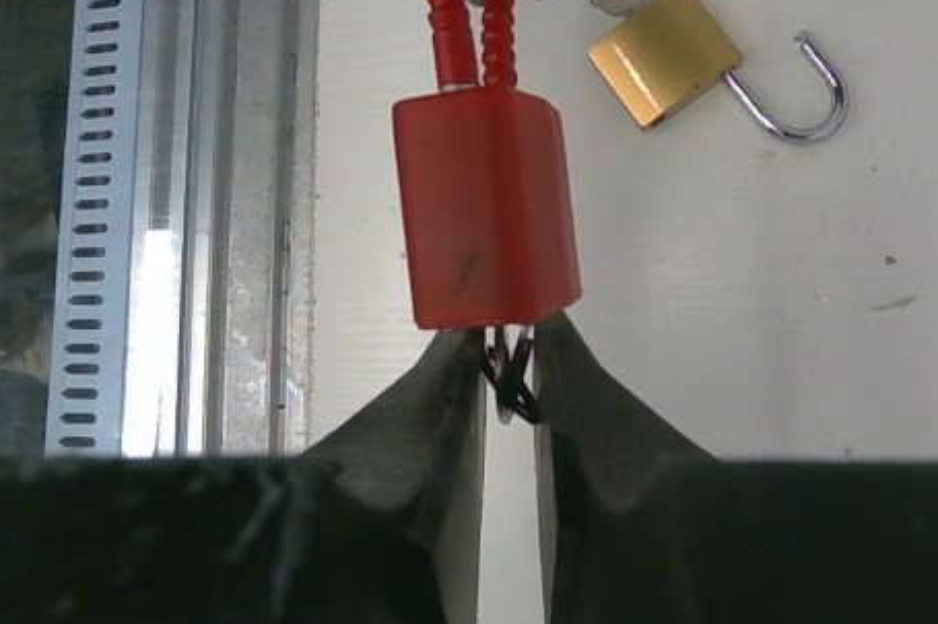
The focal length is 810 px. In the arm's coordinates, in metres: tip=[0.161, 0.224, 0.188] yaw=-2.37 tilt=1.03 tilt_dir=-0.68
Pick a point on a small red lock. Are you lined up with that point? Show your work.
Small red lock: at (483, 161)
Where the gripper would land if it went straight down: (512, 318)
Error right in the image ≈ 0.005 m (measured parallel to the ground, though from here the point appears left of the landing spot)
Error up in the image ≈ 0.020 m
Image right, in the arm's axes = (cos(yaw), sin(yaw)) = (cos(-2.37), sin(-2.37)) = (-0.717, -0.697)
Image up, in the arm's axes = (-sin(yaw), cos(yaw)) = (0.697, -0.717)
Move = error right × image right + error up × image up = 0.005 × (-0.717, -0.697) + 0.020 × (0.697, -0.717) = (0.010, -0.018) m
Goal = tip + move = (0.161, 0.224) + (0.010, -0.018) = (0.171, 0.206) m
Distance to move = √(0.010² + (-0.018)²) = 0.021 m
Lined up (within 0.02 m)? 0.021 ≥ 0.02, so no
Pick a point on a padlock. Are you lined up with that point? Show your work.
Padlock: at (666, 54)
Where the gripper would land if it went straight down: (512, 318)
Error right in the image ≈ 0.029 m
Error up in the image ≈ 0.106 m
Image right, in the arm's axes = (cos(yaw), sin(yaw)) = (cos(-2.37), sin(-2.37)) = (-0.717, -0.697)
Image up, in the arm's axes = (-sin(yaw), cos(yaw)) = (0.697, -0.717)
Move = error right × image right + error up × image up = 0.029 × (-0.717, -0.697) + 0.106 × (0.697, -0.717) = (0.053, -0.096) m
Goal = tip + move = (0.161, 0.224) + (0.053, -0.096) = (0.214, 0.128) m
Distance to move = √(0.053² + (-0.096)²) = 0.110 m
Lined up (within 0.02 m)? 0.110 ≥ 0.02, so no
